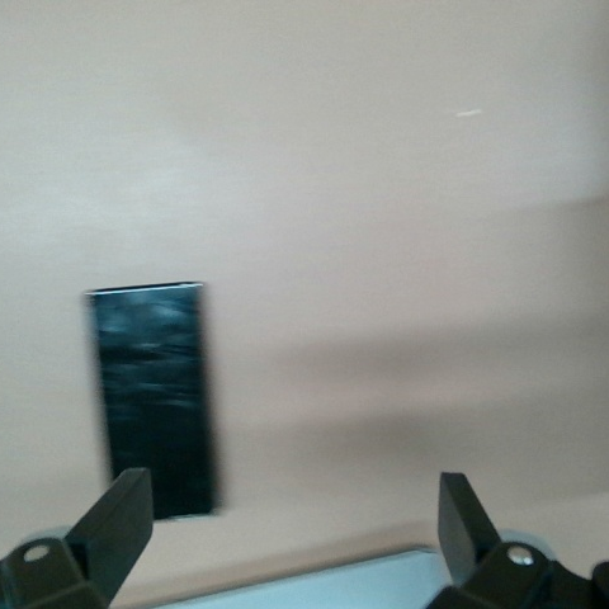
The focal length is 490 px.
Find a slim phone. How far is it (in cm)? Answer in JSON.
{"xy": [149, 326], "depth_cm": 32.6}
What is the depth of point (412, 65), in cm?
32.7
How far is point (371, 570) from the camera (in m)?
0.342
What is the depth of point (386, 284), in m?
0.337
